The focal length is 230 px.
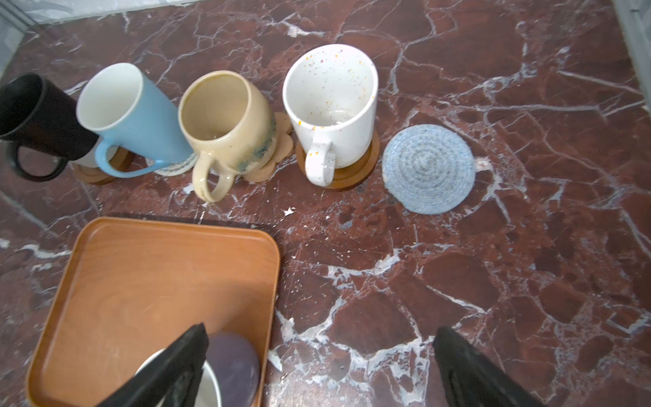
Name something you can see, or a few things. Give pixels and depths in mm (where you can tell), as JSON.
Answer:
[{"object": "black cup", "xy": [31, 116]}, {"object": "lavender cup", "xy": [229, 366], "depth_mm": 199}]

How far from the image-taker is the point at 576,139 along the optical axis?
0.855ft

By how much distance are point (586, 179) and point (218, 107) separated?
42.5 centimetres

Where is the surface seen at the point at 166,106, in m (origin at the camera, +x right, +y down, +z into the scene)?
(-0.186, -0.115, 0.285)

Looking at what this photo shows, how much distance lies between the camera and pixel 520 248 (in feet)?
0.79

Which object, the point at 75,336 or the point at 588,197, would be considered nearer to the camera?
the point at 588,197

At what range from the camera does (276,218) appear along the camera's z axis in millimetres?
299

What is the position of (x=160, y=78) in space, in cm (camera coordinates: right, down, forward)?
(-28.1, -21.3, 41.2)

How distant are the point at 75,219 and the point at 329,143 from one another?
1.381 feet

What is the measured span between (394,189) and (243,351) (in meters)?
0.23

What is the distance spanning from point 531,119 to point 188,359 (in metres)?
0.39

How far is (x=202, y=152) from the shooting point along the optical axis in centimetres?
24.2

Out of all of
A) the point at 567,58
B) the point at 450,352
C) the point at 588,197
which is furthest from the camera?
the point at 567,58

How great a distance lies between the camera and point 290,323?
26.1 cm

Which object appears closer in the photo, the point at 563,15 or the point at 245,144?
the point at 245,144

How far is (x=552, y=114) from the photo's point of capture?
272 millimetres

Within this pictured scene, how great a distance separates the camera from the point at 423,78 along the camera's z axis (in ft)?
1.04

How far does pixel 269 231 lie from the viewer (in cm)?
29.6
